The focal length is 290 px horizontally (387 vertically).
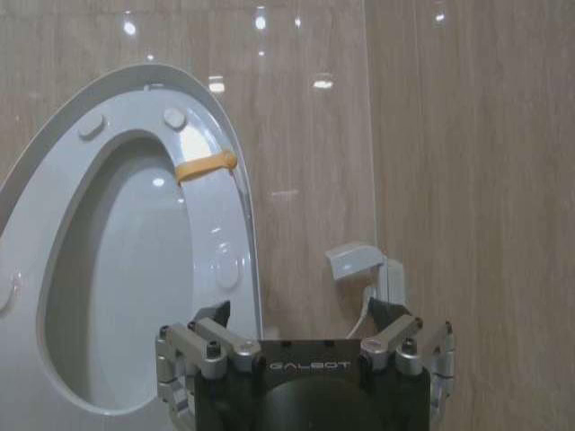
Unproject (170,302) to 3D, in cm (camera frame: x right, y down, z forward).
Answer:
(-17.9, 8.7, 42.9)

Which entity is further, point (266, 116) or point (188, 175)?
point (266, 116)

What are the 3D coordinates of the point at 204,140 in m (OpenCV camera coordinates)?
(-0.129, -0.091, 0.430)

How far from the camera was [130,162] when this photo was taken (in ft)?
1.515

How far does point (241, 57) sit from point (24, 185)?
39.1cm

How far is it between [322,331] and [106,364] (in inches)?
13.53

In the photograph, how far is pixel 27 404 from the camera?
34.7 cm

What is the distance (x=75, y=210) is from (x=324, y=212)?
1.314 feet

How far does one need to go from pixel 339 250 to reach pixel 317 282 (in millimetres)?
60

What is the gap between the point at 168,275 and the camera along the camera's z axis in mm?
436

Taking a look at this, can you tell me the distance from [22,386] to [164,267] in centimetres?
18.6

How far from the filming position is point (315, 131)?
0.575 m

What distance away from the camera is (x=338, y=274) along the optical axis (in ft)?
1.742

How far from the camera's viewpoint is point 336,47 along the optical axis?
0.595 meters

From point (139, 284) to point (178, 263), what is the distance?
0.204 ft

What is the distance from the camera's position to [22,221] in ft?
1.332

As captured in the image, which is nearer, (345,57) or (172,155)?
(172,155)

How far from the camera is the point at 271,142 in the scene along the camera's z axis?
1.864 feet

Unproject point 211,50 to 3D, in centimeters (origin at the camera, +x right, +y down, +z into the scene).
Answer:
(-16.0, -25.8, 58.1)

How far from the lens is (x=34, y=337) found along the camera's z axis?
1.186 ft
